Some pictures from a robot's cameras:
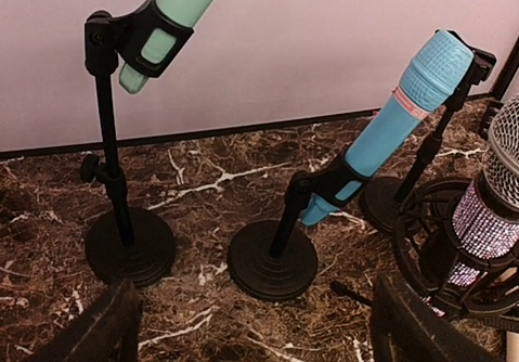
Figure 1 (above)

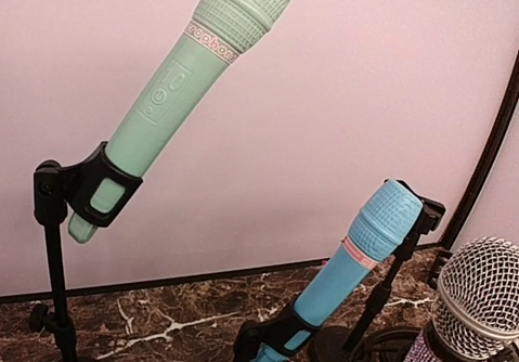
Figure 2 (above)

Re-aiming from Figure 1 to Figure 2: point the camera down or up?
up
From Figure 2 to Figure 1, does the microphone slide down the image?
no
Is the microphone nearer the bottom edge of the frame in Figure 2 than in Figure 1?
yes
